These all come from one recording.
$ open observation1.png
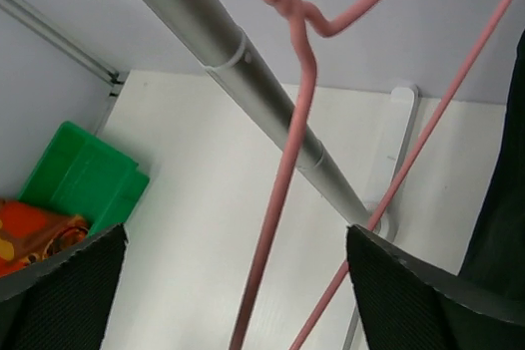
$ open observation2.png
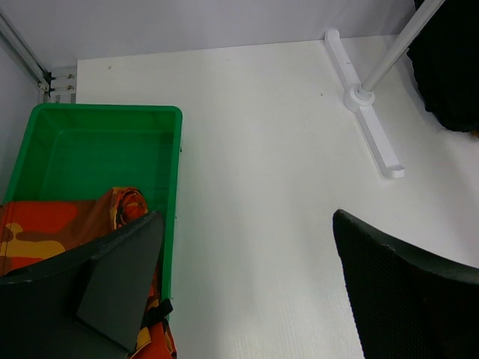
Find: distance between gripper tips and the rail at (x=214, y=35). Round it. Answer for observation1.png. 7 cm from the fingertips.
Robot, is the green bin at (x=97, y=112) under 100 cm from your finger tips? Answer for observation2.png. Yes
